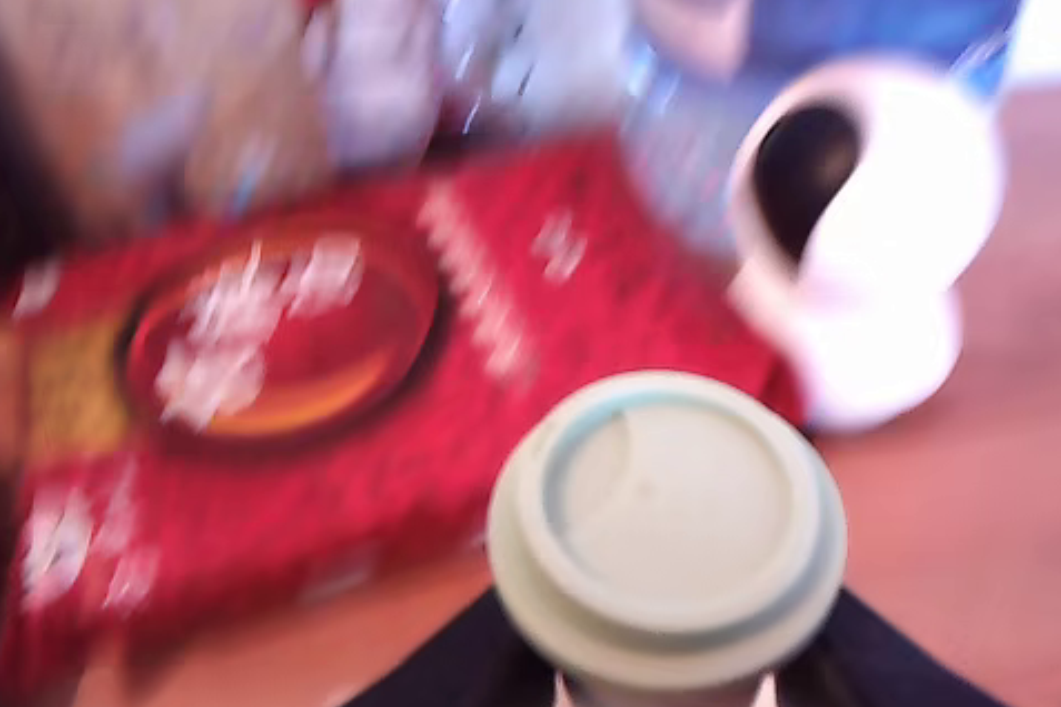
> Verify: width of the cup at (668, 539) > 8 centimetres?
no
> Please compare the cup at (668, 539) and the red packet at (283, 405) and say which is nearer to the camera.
Pretty sure it's the cup.
